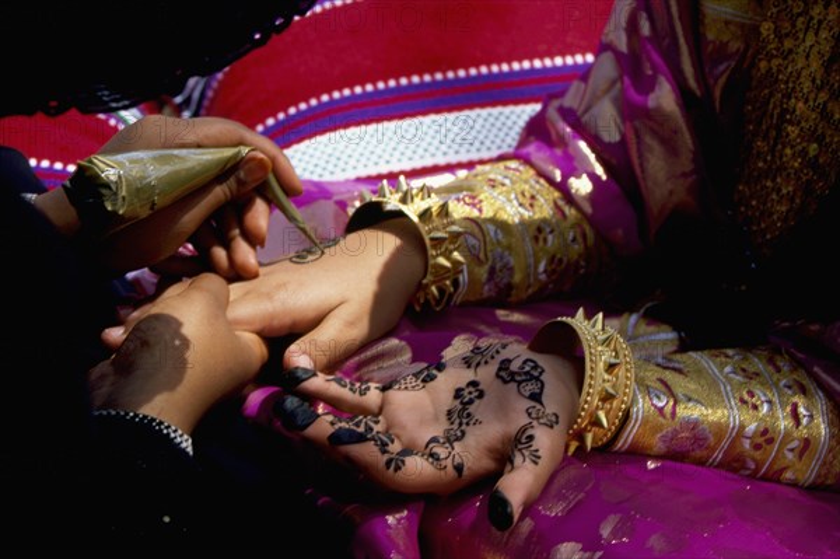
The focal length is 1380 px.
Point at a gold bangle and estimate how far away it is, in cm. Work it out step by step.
Position in the image: (597, 376)
Edges: (578, 310), (608, 440)
Size in pixels = sqrt((608 - 578)^2 + (440 - 310)^2) = 133 px
Physical size ≈ 8.0 cm
Distance from the camera = focal length * physical size / size in pixels = 1380 * 8.0 / 133 = 83.0 cm
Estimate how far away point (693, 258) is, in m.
0.997
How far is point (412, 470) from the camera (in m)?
0.771
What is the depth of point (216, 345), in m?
0.864
